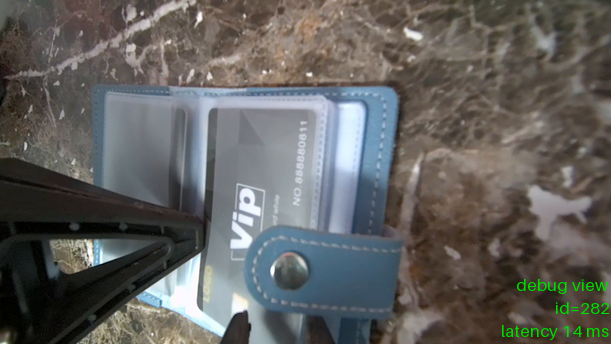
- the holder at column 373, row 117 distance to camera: 88 mm
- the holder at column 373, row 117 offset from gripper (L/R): 33 mm right
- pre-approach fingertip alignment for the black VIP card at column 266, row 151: 1 mm left / 47 mm up
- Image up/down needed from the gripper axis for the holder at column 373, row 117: Up
